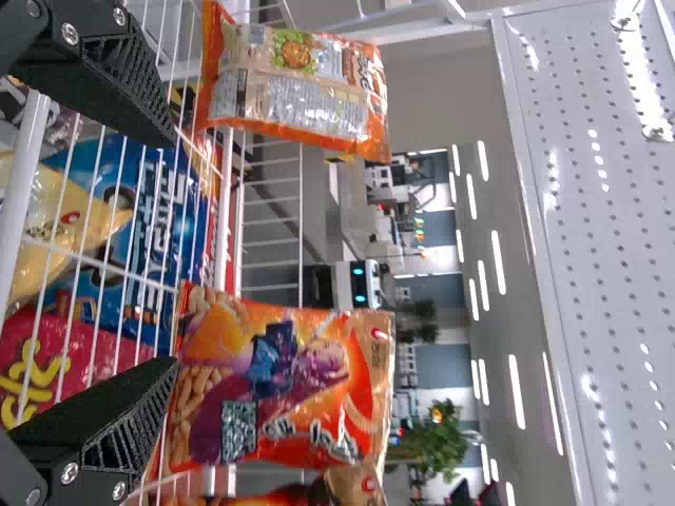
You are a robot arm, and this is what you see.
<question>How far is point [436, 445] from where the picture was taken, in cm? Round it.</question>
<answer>578</answer>
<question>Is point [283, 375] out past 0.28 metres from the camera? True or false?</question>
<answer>true</answer>
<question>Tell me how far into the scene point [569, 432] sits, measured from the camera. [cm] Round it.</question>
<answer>37</answer>
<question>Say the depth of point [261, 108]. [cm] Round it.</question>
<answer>45</answer>
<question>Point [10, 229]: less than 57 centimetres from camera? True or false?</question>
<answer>true</answer>
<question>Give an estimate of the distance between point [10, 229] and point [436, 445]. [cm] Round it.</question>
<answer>637</answer>
